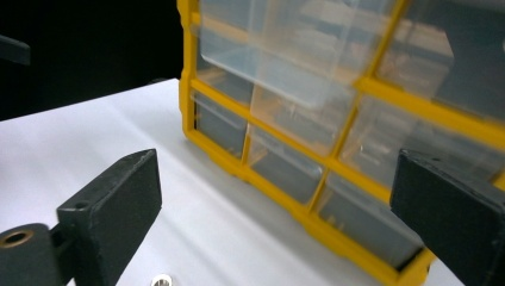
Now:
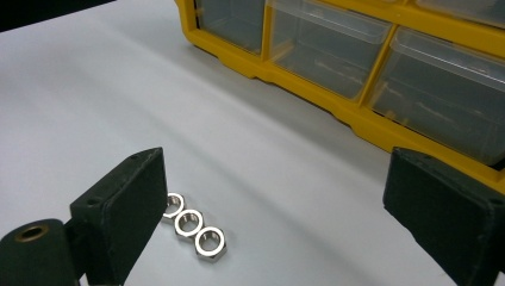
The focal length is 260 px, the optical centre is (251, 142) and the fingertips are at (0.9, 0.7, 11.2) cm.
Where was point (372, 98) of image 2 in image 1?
[317, 207]
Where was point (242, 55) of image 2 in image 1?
[227, 157]
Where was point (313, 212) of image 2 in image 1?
out of view
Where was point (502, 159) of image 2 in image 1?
[401, 263]
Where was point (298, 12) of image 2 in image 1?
[268, 145]
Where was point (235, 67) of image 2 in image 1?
[220, 164]
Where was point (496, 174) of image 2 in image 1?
[396, 275]
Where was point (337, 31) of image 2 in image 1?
[292, 164]
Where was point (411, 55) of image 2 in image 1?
[337, 192]
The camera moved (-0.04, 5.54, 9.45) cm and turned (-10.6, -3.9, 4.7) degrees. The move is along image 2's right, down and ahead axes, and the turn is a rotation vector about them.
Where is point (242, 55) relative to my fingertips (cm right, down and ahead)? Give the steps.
Match in image 1: (227, 157)
Lens distortion: small
Corrected for the turn = (227, 157) rotated by (10.6, 3.9, -4.7) degrees = (244, 110)
Parallax in y = 110 - 55 = 55 px
Pixels from centre = 110 - 142 = -32 px
Depth = (focal length * move down - pixels from centre * move ahead) / parallax = (260 * 5.54 - (-32) * 9.45) / 55 = (1440.4 - (-302.4)) / 55 = 1742.8 / 55 = 31.7 cm
Right of the camera = (x - centre x) * depth / focal length = (242 - 251) * 31.7 / 260 = -1.1 cm
Down from the camera = (y - centre y) * depth / focal length = (55 - 142) * 31.7 / 260 = -10.6 cm
Offset = (right, down, depth) - fingertips = (-1.1, -10.6, 31.7) - (0.9, 0.7, 11.2) = (-2.0, -11.3, 20.5) cm
Between the fingers? no
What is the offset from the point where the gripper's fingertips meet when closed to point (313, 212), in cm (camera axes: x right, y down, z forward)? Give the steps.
Match in image 1: out of view, so can't triangulate
Estimated depth: about 20.2 cm
Right of the camera = (x - centre x) * depth / focal length = (313 - 251) * 20.2 / 260 = 4.8 cm
Down from the camera = (y - centre y) * depth / focal length = (212 - 142) * 20.2 / 260 = 5.4 cm
Offset = (right, down, depth) - fingertips = (4.8, 5.4, 20.2) - (0.9, 0.7, 11.2) = (3.9, 4.7, 9.0) cm
Between the fingers? no
